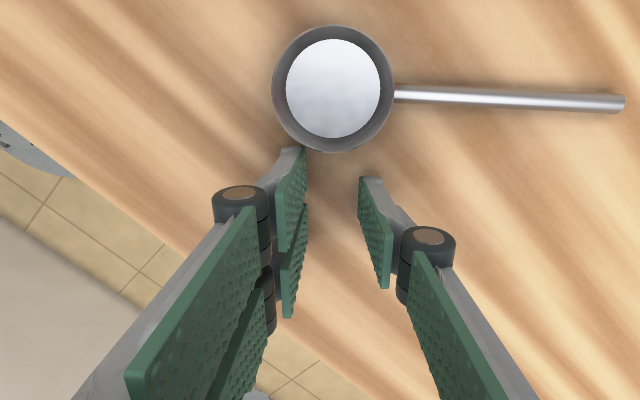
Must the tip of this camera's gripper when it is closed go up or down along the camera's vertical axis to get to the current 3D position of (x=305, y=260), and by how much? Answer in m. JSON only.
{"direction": "down", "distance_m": 0.032}

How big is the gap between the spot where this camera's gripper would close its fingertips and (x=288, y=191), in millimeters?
48

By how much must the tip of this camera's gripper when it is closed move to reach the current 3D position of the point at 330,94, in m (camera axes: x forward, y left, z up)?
(-0.014, 0.002, 0.058)

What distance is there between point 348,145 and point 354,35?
4.8 centimetres

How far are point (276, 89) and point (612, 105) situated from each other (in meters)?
0.161

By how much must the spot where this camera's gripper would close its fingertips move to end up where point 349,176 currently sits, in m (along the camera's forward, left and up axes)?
(0.016, -0.010, 0.021)

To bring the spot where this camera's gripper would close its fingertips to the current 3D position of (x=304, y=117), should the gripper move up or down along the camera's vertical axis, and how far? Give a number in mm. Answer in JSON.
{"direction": "up", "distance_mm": 48}

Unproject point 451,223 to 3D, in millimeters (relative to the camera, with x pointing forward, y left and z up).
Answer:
(201, -78, -14)

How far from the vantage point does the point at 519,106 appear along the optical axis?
6.46 inches

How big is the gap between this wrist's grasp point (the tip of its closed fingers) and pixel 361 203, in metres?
0.017

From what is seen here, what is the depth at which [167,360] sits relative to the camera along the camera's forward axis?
0.198ft

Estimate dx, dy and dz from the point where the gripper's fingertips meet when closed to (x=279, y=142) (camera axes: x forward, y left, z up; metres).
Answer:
(0.010, 0.029, 0.039)

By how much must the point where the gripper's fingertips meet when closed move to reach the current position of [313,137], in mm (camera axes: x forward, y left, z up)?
(-8, 10, 38)

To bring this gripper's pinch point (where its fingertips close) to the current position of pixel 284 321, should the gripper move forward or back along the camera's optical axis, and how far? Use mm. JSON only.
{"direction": "forward", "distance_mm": 60}

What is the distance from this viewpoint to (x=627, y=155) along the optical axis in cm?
18.0

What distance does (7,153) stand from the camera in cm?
100.7

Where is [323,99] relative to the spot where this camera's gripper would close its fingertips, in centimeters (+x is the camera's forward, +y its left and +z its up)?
(-1.3, 0.5, 5.6)

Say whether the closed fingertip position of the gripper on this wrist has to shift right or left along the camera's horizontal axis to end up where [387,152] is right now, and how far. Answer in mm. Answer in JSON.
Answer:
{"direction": "right", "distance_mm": 30}

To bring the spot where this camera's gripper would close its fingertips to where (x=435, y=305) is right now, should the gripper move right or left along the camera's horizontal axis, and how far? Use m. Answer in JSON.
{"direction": "right", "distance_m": 0.026}
